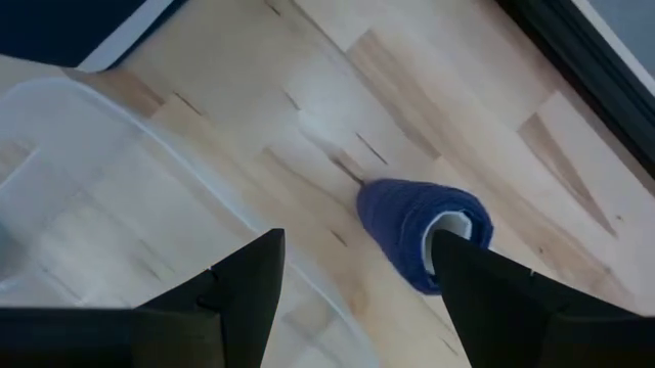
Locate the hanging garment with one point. Not in view
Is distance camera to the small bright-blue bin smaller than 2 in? Not in frame
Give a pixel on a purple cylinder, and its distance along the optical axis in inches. (420,230), 4.4 in
